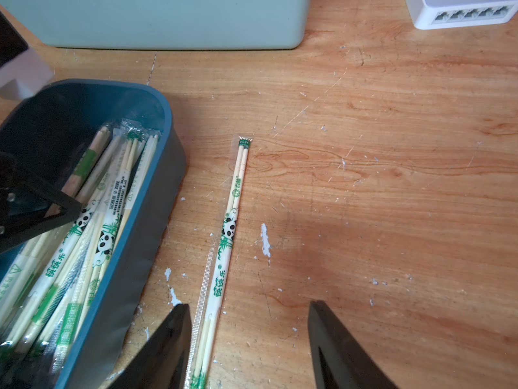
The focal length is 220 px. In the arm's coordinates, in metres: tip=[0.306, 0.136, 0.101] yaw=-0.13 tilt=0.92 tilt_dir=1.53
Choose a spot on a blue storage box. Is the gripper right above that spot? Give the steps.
Blue storage box: pixel (49, 128)
Where the gripper would land: (263, 308)
Gap right in the image ≈ -0.217 m
Gap up in the image ≈ 0.155 m
Image right, in the arm's axes = (cos(yaw), sin(yaw)) = (cos(-0.13), sin(-0.13)) = (0.992, -0.130)
Image up, in the arm's axes = (-sin(yaw), cos(yaw)) = (0.130, 0.992)
Move = gap right * image right + gap up * image up = -0.217 * (0.992, -0.130) + 0.155 * (0.130, 0.992) = (-0.195, 0.182) m
Goal = tip + move = (0.306, 0.136) + (-0.195, 0.182) = (0.111, 0.318) m
Distance to move = sqrt((-0.195)^2 + 0.182^2) = 0.267 m
Lined up (within 0.02 m)? 0.267 >= 0.02, so no
